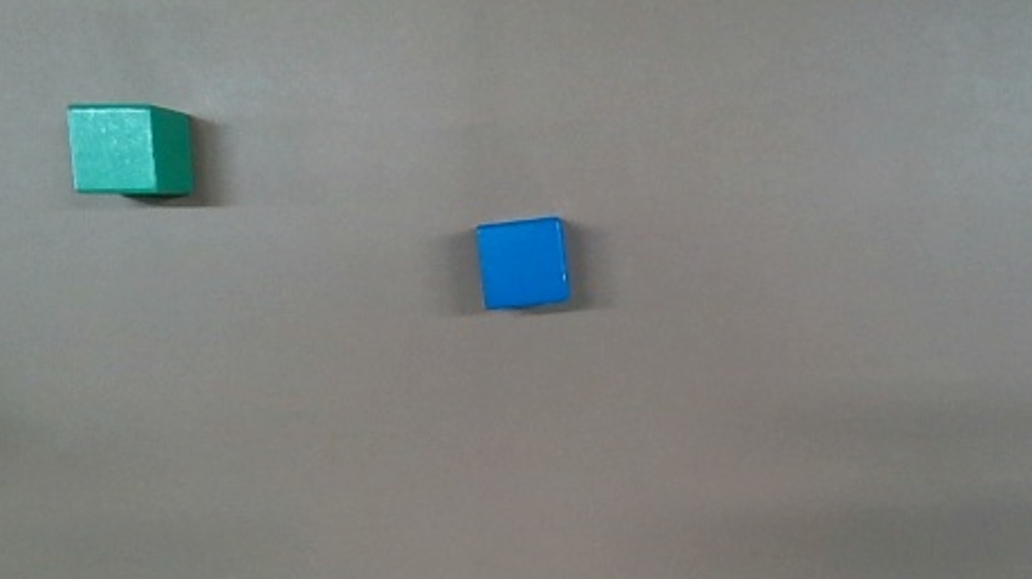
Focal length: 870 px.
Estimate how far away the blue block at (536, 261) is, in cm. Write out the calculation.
Physical size ≈ 5.1 cm
Opposite edges: (481, 269), (568, 258)
Size in pixels = sqrt((568 - 481)^2 + (269 - 258)^2) = 88 px
Depth = focal length * physical size / size in pixels = 870 * 5.1 / 88 = 50.4 cm
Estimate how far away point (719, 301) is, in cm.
55.9
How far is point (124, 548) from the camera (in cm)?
59.1
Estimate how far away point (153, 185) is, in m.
0.498
